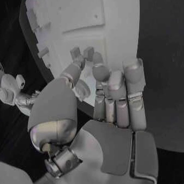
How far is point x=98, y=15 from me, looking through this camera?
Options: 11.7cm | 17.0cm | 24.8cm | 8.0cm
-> 8.0cm
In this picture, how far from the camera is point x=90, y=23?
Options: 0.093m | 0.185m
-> 0.093m
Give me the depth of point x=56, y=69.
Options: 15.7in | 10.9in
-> 10.9in
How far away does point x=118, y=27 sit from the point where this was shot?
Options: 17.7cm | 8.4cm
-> 8.4cm
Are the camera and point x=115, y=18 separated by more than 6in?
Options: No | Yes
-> No
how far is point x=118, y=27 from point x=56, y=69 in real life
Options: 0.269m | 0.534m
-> 0.269m
